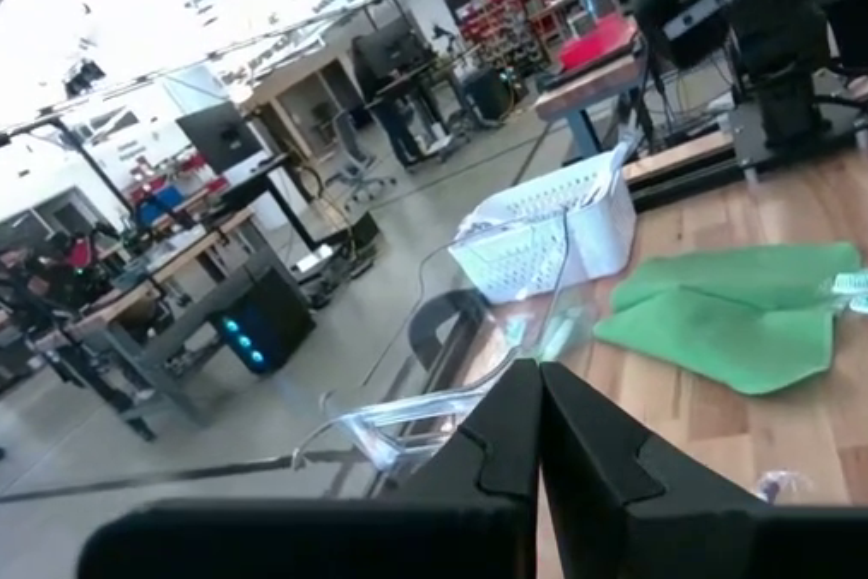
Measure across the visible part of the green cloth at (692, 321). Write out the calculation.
True size ≈ 18.4 cm
Edges: (598, 324), (832, 317)
Size in the image = √((832 - 598)² + (324 - 317)²) = 234 px
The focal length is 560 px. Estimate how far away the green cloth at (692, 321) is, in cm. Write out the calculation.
Depth = focal length × true size / size in the image = 560 × 18.4 / 234 = 44.0 cm
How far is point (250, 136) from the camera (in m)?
3.940
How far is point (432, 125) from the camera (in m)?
5.812
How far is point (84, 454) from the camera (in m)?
3.645
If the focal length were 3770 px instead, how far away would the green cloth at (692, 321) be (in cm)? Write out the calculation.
Depth = focal length × true size / size in the image = 3770 × 18.4 / 234 = 296.4 cm
